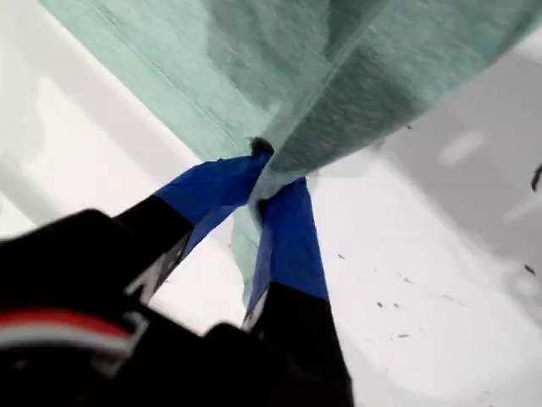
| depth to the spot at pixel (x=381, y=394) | 30.6 cm. |
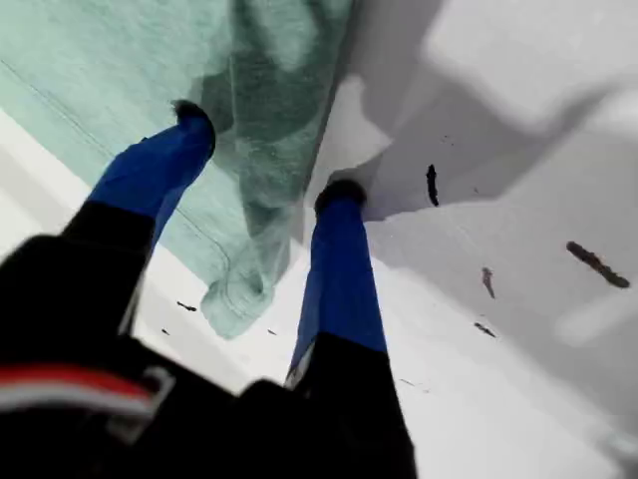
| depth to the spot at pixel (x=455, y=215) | 15.3 cm. |
